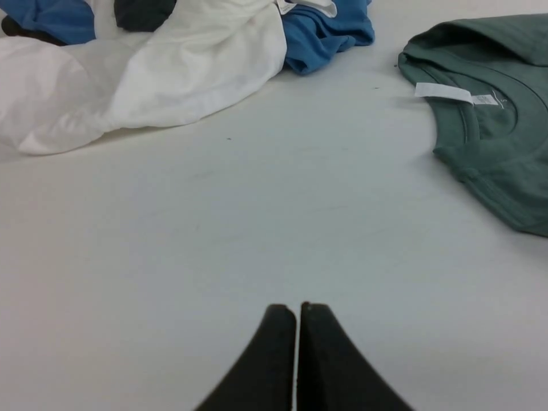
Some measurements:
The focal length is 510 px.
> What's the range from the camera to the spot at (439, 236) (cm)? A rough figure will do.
~31 cm
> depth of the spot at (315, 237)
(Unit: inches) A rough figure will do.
~13 in
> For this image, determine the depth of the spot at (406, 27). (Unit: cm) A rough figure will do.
~55 cm
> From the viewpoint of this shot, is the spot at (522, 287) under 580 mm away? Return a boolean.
True
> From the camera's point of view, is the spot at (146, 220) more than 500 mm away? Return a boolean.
False
